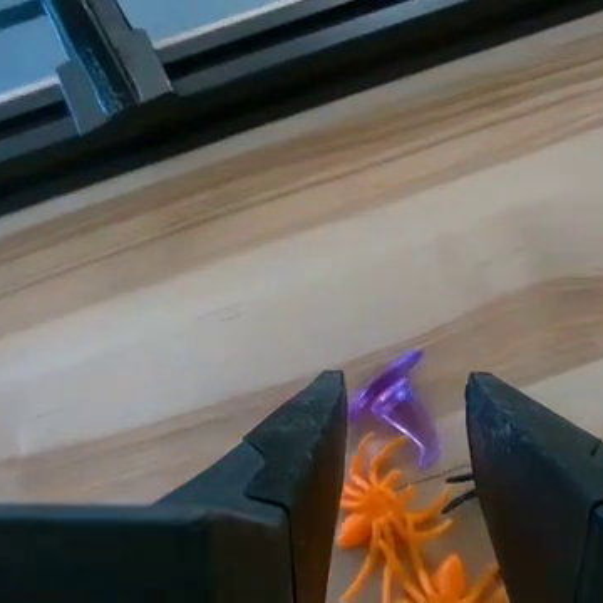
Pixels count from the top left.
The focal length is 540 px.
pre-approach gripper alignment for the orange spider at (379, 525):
Left by 0.6 cm, then down by 2.8 cm.
